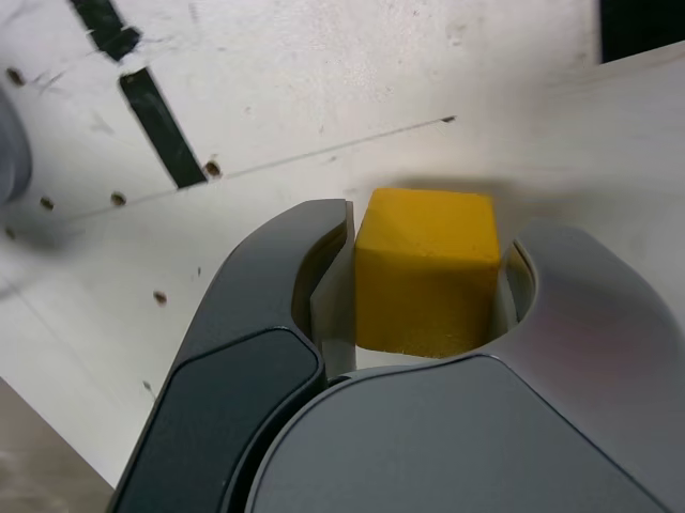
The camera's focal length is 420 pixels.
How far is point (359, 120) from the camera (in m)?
0.158
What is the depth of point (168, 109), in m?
0.175
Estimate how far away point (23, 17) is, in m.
0.168
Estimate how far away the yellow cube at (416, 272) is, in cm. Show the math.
True size ~ 3.5 cm
Opposite edges: (355, 269), (496, 277)
Size in pixels = sqrt((496 - 355)**2 + (277 - 269)**2) = 141 px
Depth = focal length * true size / size in pixels = 420 * 3.5 / 141 = 10.4 cm
